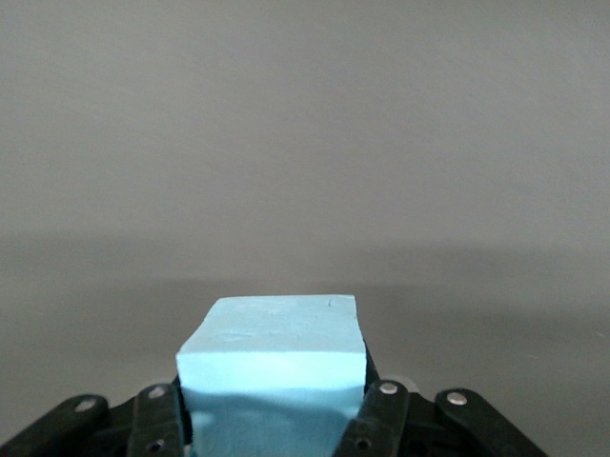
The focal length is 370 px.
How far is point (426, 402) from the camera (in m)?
0.114
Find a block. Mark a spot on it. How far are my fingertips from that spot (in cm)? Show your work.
Where the fingertips would meet: pixel (284, 372), depth ≈ 16.4 cm
Block: pixel (272, 367), depth ≈ 10.8 cm
Ahead = object depth − fingertip depth = 10.8 − 16.4 = -5.6 cm
Right of the fingertips ≈ 0.0 cm
Down from the fingertips ≈ -2.3 cm
Distance = √(ahead² + right² + down²) = √((-5.6)² + 0.0² + (-2.3)²) = 6.1 cm
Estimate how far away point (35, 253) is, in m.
0.301
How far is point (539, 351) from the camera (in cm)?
31.0
